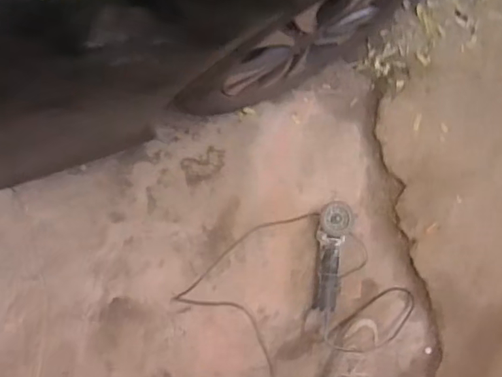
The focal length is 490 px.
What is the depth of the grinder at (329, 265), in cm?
134.3
